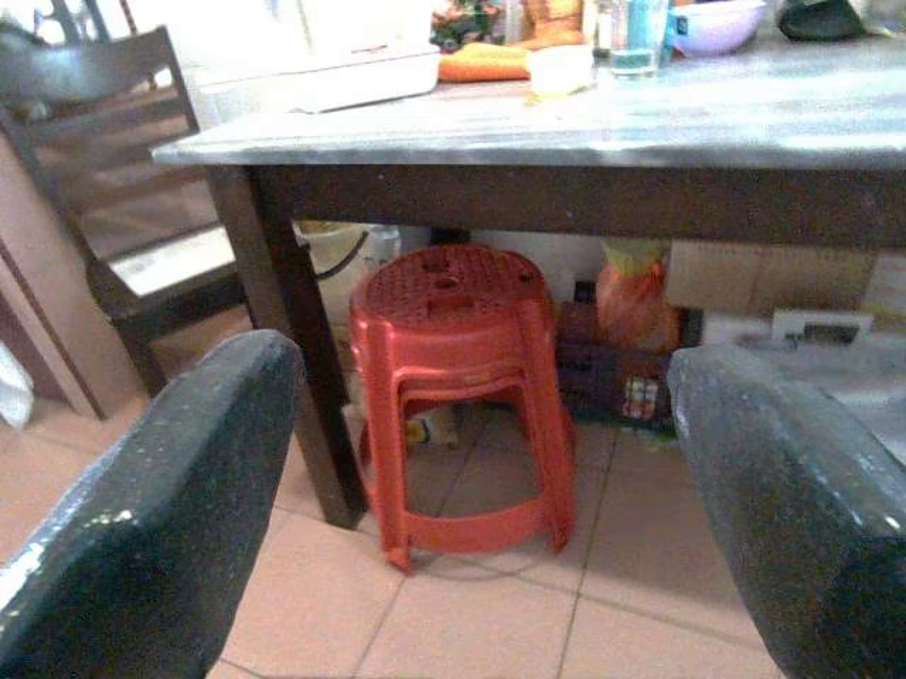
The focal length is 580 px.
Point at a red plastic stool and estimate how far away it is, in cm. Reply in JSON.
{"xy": [462, 382], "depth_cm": 76.4}
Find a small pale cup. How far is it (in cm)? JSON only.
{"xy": [561, 67], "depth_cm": 67.6}
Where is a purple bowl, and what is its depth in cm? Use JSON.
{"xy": [724, 21], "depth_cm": 79.6}
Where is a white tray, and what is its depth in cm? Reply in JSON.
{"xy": [363, 74], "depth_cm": 75.7}
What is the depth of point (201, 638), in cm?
6.7
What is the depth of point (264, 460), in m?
0.082
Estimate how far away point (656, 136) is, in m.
0.482
